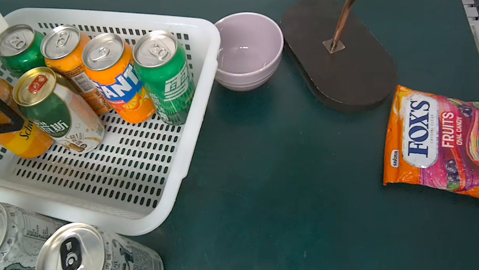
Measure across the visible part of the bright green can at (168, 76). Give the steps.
Real span ≈ 5.8 cm
Edge pixels: (146, 88), (187, 66)
Apparent span = √((187 − 146)² + (88 − 66)²) = 47 px
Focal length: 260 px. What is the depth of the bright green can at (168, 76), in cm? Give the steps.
Distance = focal length × real span / apparent span = 260 × 5.8 / 47 = 32.1 cm
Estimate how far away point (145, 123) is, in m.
0.427
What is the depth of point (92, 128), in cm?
38.4
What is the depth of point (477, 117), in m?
0.321
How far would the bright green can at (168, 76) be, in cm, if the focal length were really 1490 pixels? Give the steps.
Distance = focal length × real span / apparent span = 1490 × 5.8 / 47 = 183.9 cm
